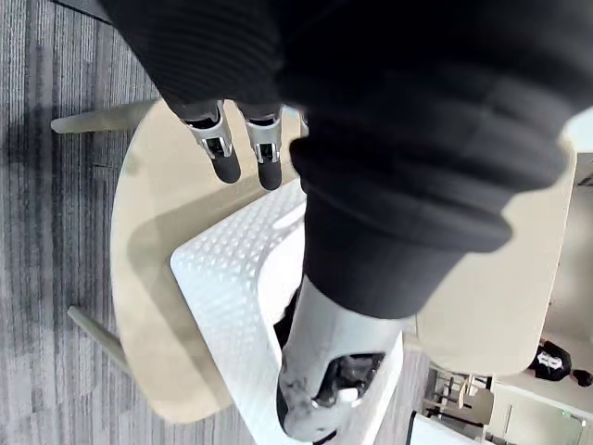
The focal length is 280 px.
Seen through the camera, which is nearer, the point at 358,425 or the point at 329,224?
the point at 329,224

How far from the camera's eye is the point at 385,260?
0.06 meters

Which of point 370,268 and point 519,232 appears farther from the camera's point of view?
point 519,232

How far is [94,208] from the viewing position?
582 mm

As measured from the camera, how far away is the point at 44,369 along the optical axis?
0.56 metres

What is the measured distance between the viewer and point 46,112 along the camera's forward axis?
494 mm

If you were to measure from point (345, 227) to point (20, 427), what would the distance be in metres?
0.85

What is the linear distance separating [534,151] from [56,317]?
774mm

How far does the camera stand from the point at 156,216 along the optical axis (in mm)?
265

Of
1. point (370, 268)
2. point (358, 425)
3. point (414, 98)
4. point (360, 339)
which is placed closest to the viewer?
point (414, 98)

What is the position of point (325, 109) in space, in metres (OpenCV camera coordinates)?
(0.004, -0.024, 0.055)

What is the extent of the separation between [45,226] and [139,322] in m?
0.43

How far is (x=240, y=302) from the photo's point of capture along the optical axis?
0.22 m

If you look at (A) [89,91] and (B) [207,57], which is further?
(A) [89,91]

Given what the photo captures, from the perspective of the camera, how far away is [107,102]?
1.835ft

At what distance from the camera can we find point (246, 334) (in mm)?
240

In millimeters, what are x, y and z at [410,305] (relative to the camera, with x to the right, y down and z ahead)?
(32, 22, 83)

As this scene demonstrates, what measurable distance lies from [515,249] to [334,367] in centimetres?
47.1

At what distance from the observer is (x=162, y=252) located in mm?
274

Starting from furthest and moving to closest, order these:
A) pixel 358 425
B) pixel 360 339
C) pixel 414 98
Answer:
1. pixel 358 425
2. pixel 360 339
3. pixel 414 98

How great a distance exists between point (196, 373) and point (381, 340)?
294 millimetres

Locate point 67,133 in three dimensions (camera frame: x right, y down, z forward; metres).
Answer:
(-0.443, -0.184, 0.517)

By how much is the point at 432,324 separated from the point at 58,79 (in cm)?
79.9
